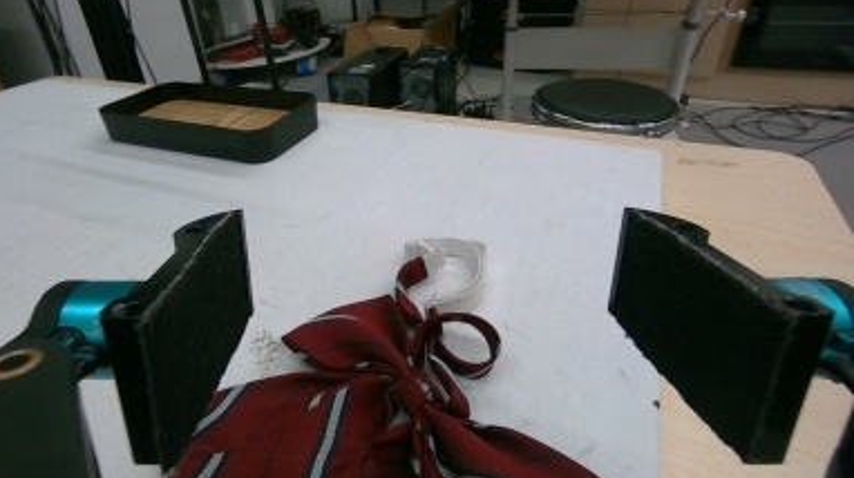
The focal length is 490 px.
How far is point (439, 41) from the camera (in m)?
2.735
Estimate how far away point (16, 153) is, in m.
0.459
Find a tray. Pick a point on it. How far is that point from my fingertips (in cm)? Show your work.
Where the fingertips would meet: at (417, 246), depth ≈ 11.2 cm
Tray: at (173, 126), depth ≈ 42.3 cm
Ahead = object depth - fingertip depth = 42.3 - 11.2 = 31.1 cm
Right of the fingertips ≈ -18.9 cm
Down from the fingertips ≈ -8.7 cm
Total distance = √(ahead² + right² + down²) = √(31.1² + (-18.9)² + (-8.7)²) = 37.4 cm
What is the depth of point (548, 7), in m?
2.177
